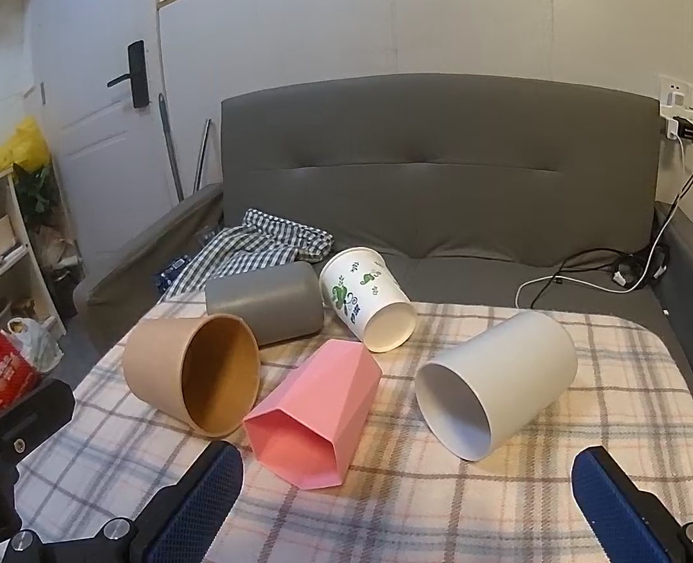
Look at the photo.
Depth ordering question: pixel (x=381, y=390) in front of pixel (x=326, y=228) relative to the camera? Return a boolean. True
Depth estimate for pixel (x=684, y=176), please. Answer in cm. About 74.5 cm.
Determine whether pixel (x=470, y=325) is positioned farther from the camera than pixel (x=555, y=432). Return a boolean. True
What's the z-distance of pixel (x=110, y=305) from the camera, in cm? About 78.7 cm.
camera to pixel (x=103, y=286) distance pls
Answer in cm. About 77.5 cm.
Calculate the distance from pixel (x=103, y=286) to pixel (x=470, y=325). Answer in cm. About 78.7 cm.
